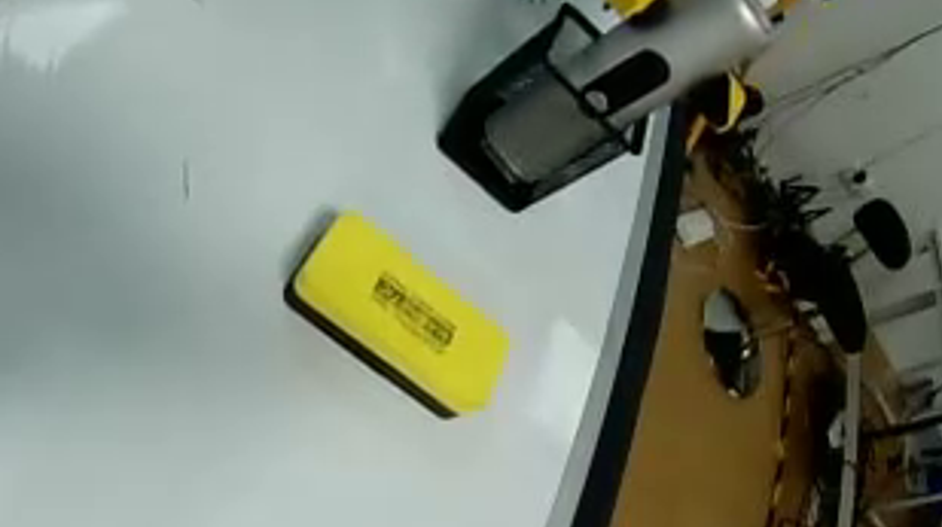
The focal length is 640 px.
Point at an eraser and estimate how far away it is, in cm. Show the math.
Position in the image: (397, 312)
Edge pixels: (311, 248), (494, 385)
Span in pixels = √((494 − 311)² + (385 − 248)²) = 229 px
Real span ≈ 11.0 cm
Distance from the camera = focal length × real span ÷ span in pixels = 640 × 11.0 ÷ 229 = 30.7 cm
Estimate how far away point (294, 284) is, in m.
0.278
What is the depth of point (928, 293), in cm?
183.9
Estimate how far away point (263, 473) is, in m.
0.272
